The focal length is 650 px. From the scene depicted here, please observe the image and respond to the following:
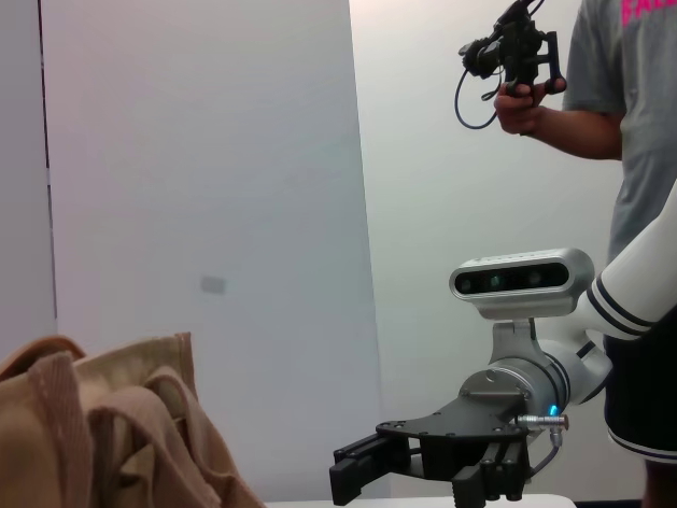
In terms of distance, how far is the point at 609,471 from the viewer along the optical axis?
69.42 inches

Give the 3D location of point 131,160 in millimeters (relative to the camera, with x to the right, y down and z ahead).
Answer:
(-272, -123, 868)

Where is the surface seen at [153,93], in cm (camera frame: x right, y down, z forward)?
(-24.5, -21.3, 87.3)

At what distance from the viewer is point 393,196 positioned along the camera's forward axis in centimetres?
169.8

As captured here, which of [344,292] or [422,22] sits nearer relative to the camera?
[344,292]

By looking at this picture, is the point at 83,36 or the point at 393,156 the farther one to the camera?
the point at 393,156

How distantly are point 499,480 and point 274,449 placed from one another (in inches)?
19.90

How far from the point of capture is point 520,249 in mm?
1681

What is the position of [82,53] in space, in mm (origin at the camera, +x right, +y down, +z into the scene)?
(-339, -266, 875)

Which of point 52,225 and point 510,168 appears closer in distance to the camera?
point 52,225

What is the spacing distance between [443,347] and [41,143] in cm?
111.8

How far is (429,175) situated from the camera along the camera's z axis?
66.75 inches

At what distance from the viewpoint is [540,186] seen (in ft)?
5.545

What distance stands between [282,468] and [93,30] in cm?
62.8

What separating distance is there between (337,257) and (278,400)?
0.662 ft

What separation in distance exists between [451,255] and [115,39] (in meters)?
1.037

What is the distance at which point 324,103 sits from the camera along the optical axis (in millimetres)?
869

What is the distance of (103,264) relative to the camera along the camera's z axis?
2.827 ft

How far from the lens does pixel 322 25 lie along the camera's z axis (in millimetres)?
876

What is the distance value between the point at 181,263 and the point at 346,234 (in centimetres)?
22.0

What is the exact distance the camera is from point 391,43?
1.720 m
